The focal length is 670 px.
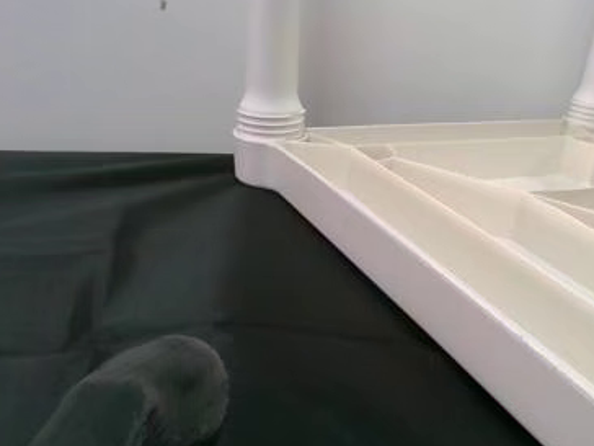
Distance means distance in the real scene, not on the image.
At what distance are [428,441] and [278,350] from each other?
9.4 cm

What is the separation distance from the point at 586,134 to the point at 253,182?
0.324 m

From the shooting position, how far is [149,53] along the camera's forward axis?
0.612 m

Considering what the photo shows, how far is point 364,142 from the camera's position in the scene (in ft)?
1.768

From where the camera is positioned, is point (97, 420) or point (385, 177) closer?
point (97, 420)

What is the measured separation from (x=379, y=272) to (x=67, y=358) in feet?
0.546

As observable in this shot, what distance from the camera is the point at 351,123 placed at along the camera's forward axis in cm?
65.4

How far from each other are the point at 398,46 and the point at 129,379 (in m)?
0.597

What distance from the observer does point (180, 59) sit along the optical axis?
2.011ft

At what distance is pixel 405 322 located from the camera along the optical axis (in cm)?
36.2

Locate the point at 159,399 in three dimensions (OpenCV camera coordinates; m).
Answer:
(-0.016, 0.021, 0.078)

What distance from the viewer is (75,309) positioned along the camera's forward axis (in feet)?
1.194

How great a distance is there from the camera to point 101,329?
1.142 ft

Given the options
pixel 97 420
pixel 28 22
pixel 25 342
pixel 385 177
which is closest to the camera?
pixel 97 420

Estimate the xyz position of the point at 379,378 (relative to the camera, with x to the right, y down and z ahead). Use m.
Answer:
(0.040, 0.075, 0.316)

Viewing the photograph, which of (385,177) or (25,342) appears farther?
(385,177)

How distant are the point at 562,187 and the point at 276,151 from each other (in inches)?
10.12

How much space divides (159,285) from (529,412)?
0.730 ft

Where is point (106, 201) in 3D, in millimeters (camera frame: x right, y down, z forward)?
(-136, -14, 503)

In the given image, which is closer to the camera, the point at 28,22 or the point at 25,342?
the point at 25,342

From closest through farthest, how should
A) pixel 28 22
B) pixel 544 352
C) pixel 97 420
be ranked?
pixel 97 420 < pixel 544 352 < pixel 28 22

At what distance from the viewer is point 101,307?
36.7cm

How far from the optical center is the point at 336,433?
277 mm
